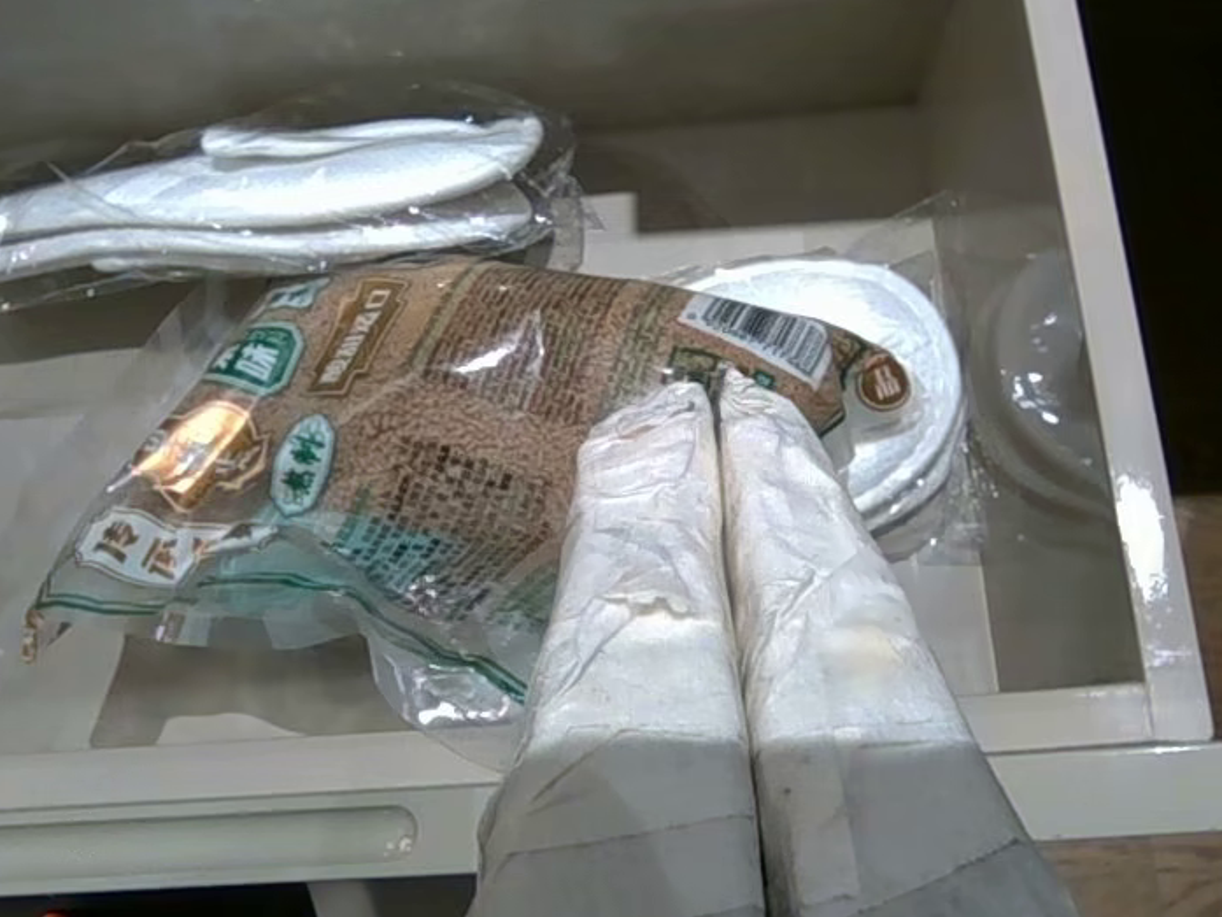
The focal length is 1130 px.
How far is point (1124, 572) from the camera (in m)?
0.295
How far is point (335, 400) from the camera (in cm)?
37.7
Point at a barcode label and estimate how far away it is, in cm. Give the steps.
Pixel: (784, 337)
Edges: (698, 298), (828, 360)
Size in pixels = √((828 − 698)² + (360 − 298)²) = 144 px
Physical size ≈ 4.7 cm
Distance = focal length × physical size / size in pixels = 1130 × 4.7 / 144 = 36.9 cm
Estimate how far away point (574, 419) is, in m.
0.363
